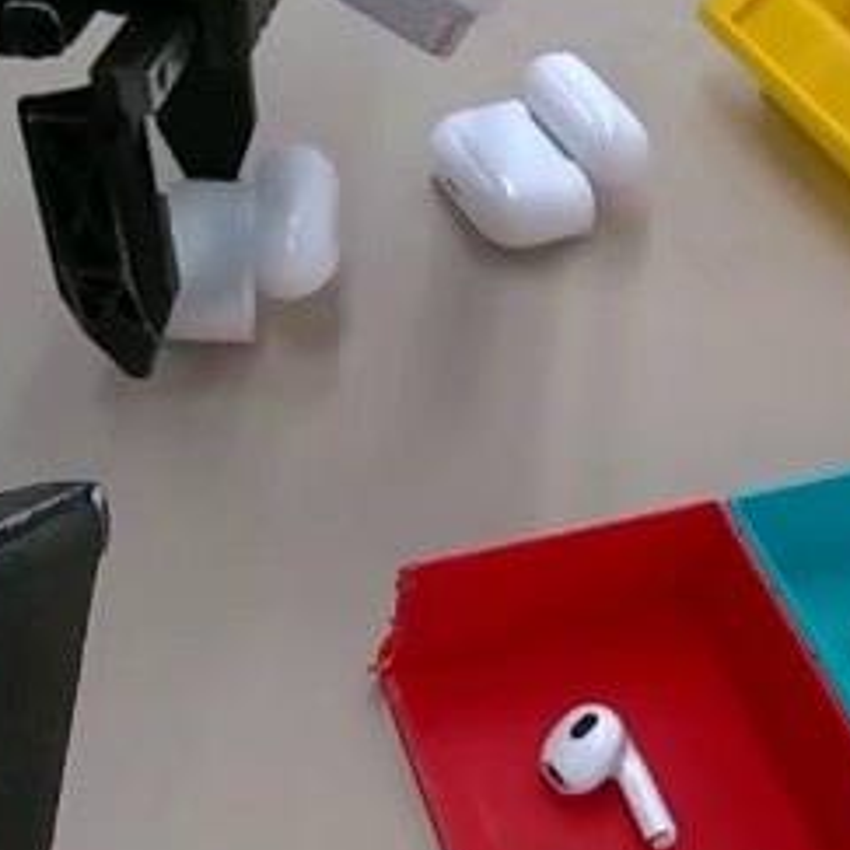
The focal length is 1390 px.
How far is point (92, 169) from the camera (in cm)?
28.7
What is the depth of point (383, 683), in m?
0.285
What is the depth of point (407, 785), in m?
0.271
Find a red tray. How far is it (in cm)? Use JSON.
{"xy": [648, 617], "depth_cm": 30.1}
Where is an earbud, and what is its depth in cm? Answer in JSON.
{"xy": [585, 753], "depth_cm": 26.7}
